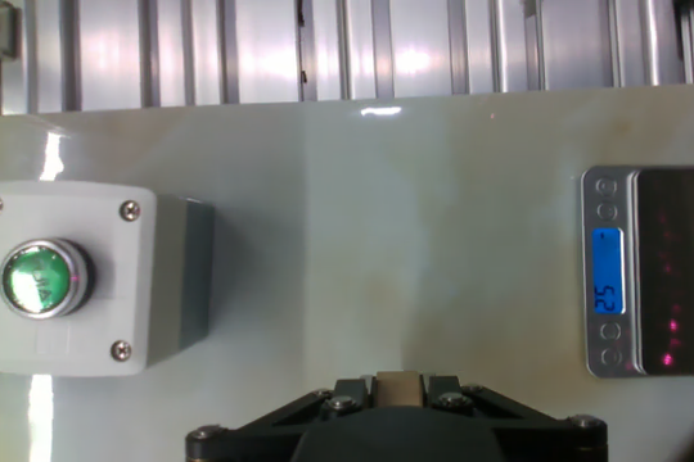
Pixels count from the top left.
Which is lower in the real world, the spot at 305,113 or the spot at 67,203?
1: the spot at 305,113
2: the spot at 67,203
1
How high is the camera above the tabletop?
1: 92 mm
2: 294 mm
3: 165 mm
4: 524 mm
2
